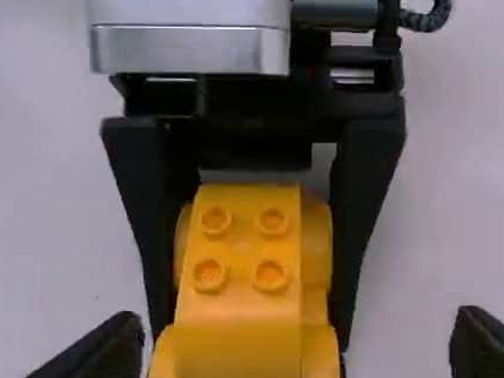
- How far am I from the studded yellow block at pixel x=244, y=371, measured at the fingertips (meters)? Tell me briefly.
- Roughly 0.028m.
